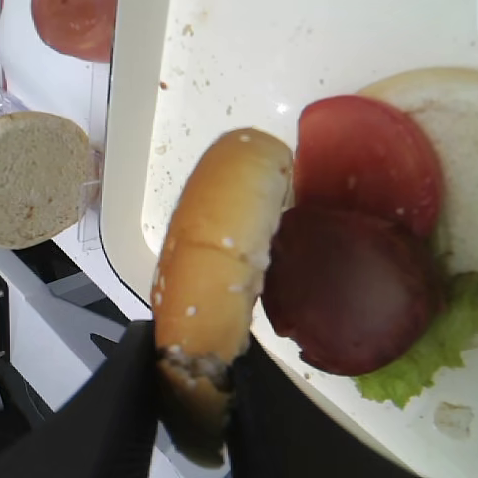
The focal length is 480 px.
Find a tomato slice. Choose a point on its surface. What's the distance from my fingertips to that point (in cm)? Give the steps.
Where the fingertips would meet: pixel (190, 358), depth ≈ 11.9 cm
Tomato slice: pixel (365, 159), depth ≈ 14.9 cm
Ahead = object depth - fingertip depth = 14.9 - 11.9 = 3.0 cm
Right of the fingertips ≈ 5.4 cm
Down from the fingertips ≈ -5.3 cm
Total distance = √(ahead² + right² + down²) = √(3.0² + 5.4² + (-5.3)²) = 8.1 cm
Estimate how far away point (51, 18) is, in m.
0.236
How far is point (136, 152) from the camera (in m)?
0.261
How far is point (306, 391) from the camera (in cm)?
22.1
